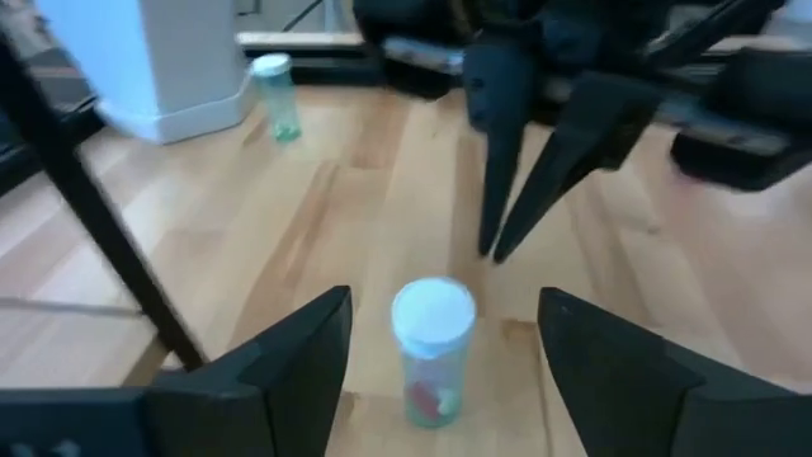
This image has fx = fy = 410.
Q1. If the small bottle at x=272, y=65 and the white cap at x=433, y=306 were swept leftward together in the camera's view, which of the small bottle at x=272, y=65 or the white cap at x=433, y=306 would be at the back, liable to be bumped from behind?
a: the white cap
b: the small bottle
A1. a

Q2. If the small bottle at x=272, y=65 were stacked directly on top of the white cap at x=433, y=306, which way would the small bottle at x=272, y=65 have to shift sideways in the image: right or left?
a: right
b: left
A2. a

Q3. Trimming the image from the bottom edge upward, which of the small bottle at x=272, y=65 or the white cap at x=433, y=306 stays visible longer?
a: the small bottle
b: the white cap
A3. a

